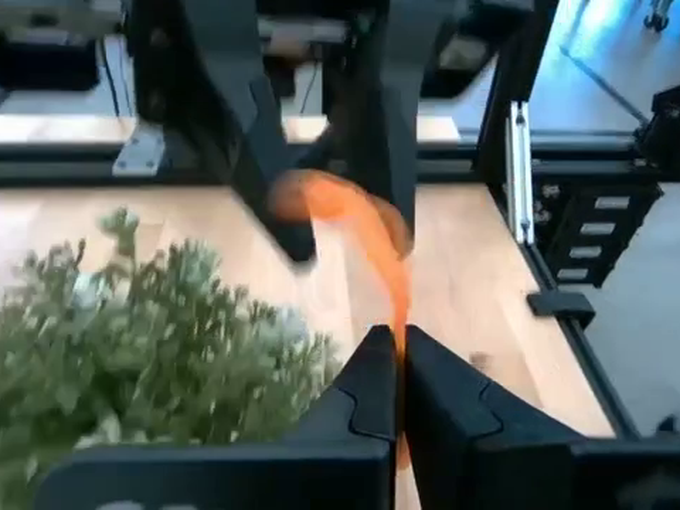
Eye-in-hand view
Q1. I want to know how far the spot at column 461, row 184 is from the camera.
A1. 56 cm.

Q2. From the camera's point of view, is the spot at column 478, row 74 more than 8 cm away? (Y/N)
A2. Y.

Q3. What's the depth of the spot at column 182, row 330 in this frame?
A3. 15 cm.

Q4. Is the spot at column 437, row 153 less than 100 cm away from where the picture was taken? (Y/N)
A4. Y.

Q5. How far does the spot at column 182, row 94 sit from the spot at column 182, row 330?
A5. 8 cm.

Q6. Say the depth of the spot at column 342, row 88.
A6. 17 cm.

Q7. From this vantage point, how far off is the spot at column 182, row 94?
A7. 15 cm.

